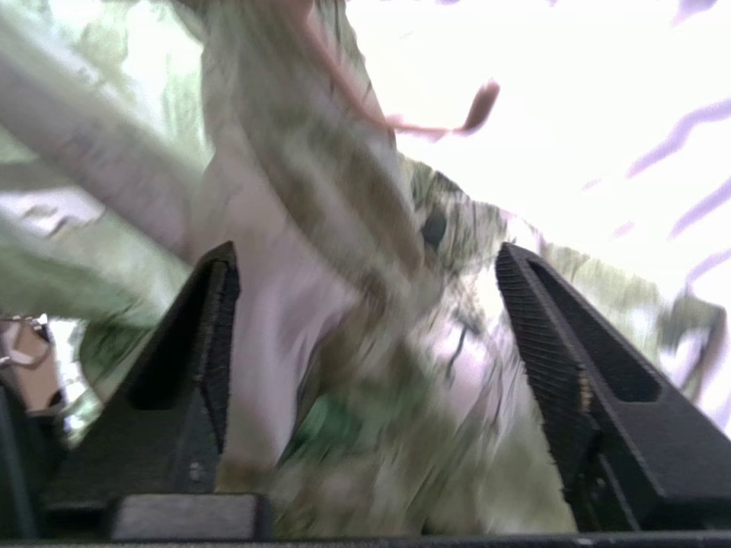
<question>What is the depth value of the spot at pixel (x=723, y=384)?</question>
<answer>It's roughly 0.237 metres from the lens.</answer>
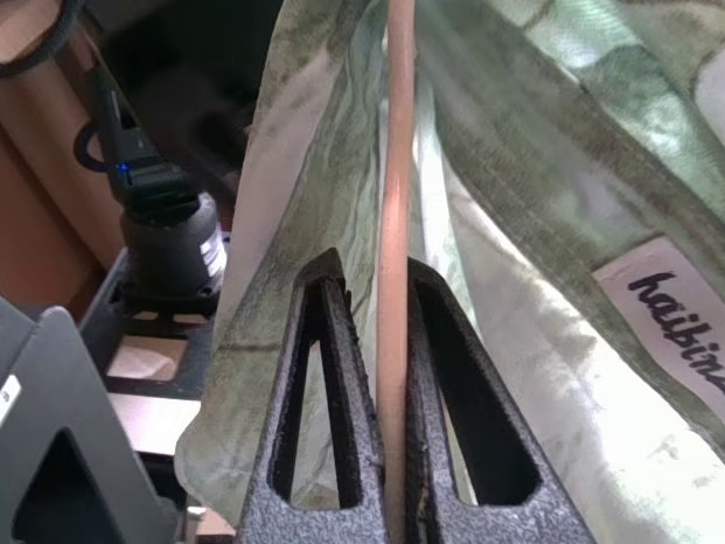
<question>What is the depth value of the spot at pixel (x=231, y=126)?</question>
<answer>It's roughly 0.211 metres from the lens.</answer>
